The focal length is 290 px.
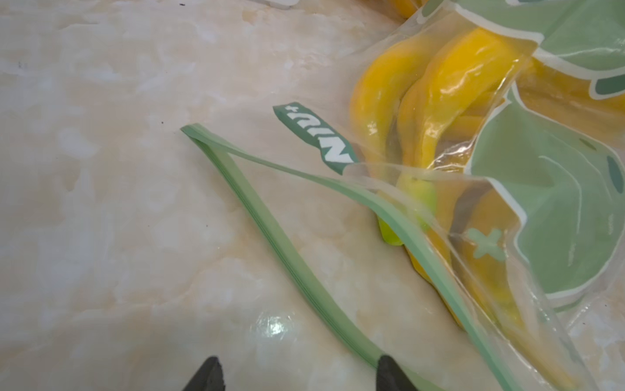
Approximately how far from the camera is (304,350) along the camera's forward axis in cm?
15.0

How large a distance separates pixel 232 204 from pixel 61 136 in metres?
0.105

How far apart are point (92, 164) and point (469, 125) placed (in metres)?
0.210

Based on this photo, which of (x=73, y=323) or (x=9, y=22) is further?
(x=9, y=22)

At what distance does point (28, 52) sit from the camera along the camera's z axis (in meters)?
0.189

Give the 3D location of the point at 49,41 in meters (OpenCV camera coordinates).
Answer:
(-0.180, -0.099, 0.198)

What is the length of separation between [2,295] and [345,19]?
34.4cm

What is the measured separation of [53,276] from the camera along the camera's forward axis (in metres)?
0.133

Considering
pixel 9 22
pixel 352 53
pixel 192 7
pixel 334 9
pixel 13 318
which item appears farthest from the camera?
pixel 334 9

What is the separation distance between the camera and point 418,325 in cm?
17.7

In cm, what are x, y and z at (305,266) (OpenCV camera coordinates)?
(-0.4, 3.9, 17.3)

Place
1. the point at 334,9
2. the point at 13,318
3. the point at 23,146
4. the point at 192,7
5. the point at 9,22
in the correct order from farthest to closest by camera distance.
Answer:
the point at 334,9, the point at 192,7, the point at 9,22, the point at 23,146, the point at 13,318

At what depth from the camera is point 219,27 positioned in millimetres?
258

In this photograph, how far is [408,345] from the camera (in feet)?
0.553

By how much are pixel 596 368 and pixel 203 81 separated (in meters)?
0.329

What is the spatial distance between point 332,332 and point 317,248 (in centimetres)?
4.6

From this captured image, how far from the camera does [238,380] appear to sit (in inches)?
5.32

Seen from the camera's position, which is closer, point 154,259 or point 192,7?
point 154,259

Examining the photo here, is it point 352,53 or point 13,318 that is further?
point 352,53

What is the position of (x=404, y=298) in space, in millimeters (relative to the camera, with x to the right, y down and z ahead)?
(56, 60, 183)

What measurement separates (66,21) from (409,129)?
25.1cm

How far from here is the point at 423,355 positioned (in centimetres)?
16.9

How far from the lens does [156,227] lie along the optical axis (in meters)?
0.159
